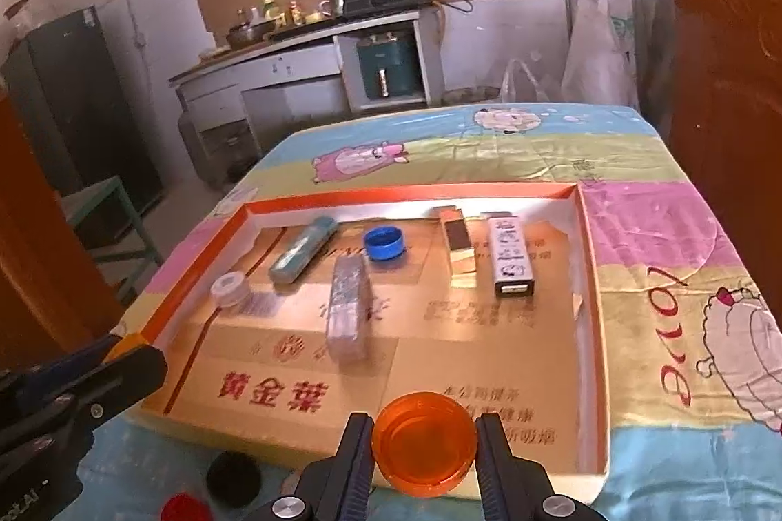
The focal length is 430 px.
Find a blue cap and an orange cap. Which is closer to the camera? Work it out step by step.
Blue cap: pixel (384, 243), depth ≈ 31.8 cm
Orange cap: pixel (426, 439), depth ≈ 12.1 cm
Comparison: 12.1 < 31.8
Answer: orange cap
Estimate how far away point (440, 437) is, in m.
0.12
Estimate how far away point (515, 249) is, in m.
0.28
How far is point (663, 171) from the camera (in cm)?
36.5
